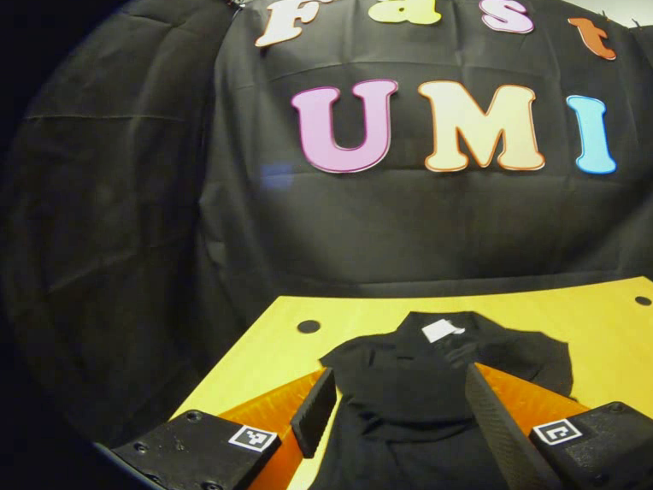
<question>What depth would a depth sensor at the camera report for the surface at (436, 259) (centimetres)? Leave out the unit.</question>
<answer>71</answer>
<question>Relative to the camera, is the white label near (442, 330) nearer than the black garment near (413, 385)?</question>
<answer>no</answer>
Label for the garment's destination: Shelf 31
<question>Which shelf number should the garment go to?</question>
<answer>Shelf 31</answer>
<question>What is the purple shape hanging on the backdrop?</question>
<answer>A letter U</answer>
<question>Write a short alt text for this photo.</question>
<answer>A two-fingered gripper reaches over a yellow table where a dark piece of clothing lies, with colourful letters on a black backdrop behind.</answer>
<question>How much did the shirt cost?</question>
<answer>The photo doesn't show what the shirt cost, so I can't tell.</answer>
<question>Compute the norm of the vector from the black cloth wall near (447, 223) to the white label near (442, 330). [centimetres] Leave out the unit.</question>
<answer>37</answer>
